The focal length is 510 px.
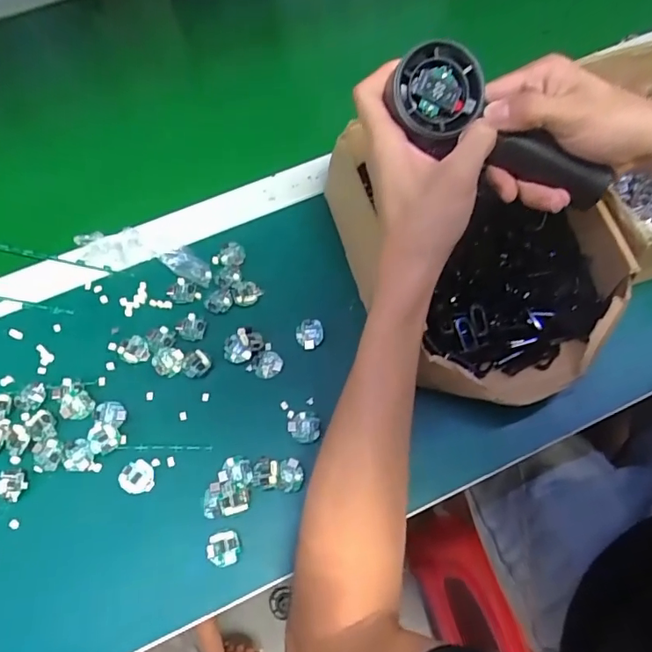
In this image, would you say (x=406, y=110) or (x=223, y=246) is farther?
(x=223, y=246)

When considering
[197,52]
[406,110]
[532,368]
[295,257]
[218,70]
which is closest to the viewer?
[406,110]

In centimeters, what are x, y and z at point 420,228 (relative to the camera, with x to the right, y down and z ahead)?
(5.8, -5.9, 31.2)

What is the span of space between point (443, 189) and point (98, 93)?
2.775ft

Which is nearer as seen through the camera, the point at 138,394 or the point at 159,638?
the point at 159,638

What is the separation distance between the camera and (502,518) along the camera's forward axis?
1.707 feet

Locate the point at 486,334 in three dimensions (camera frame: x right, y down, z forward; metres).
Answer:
(0.127, 0.007, 0.403)

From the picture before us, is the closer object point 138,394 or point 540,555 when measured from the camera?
point 138,394

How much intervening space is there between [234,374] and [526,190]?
261mm

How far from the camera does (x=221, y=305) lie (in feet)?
1.459

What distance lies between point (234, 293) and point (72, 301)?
14.9 centimetres

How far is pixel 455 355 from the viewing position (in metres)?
0.404

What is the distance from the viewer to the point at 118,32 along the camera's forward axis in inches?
30.37

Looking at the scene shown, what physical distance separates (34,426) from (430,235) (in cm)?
33.5

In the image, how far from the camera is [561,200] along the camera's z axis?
13.37 inches

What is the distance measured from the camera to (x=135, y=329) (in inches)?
17.33

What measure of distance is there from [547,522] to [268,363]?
307 millimetres

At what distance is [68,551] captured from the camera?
1.219ft

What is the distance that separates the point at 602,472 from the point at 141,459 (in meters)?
0.462

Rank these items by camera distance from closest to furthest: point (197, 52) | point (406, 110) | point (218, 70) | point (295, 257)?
point (406, 110) → point (295, 257) → point (197, 52) → point (218, 70)

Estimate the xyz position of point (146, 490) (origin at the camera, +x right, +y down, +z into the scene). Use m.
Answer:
(-0.135, 0.124, 0.384)

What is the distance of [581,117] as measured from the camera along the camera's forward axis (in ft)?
1.008

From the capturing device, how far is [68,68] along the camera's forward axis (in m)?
0.810
